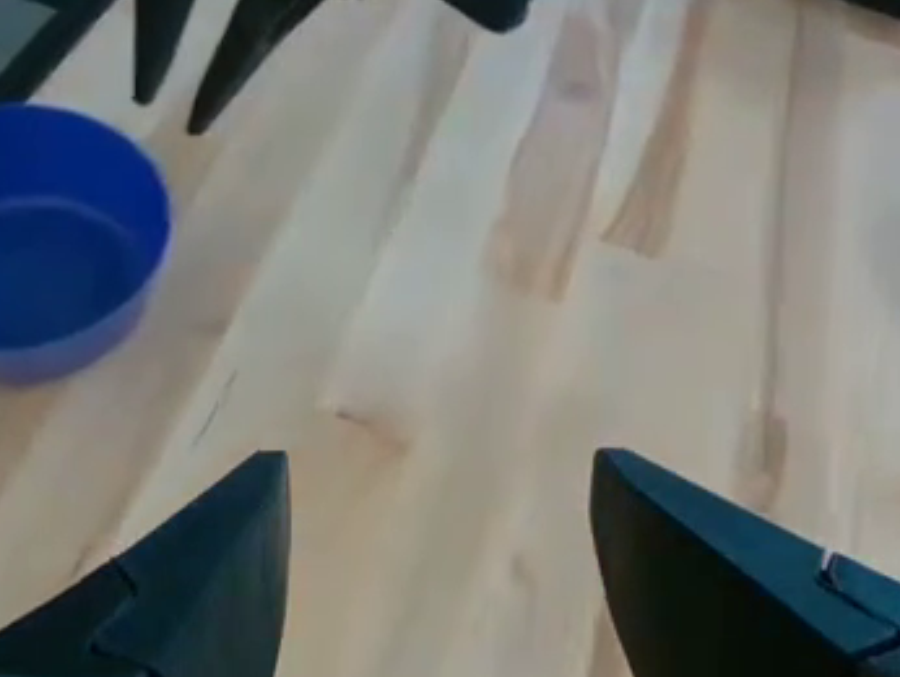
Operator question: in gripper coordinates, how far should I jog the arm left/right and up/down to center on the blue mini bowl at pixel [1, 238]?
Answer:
left by 17.5 cm, down by 2.6 cm
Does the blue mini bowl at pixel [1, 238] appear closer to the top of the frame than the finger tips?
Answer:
yes
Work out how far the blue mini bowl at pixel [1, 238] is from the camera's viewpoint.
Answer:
36.2 cm
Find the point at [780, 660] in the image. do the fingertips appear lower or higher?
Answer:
higher
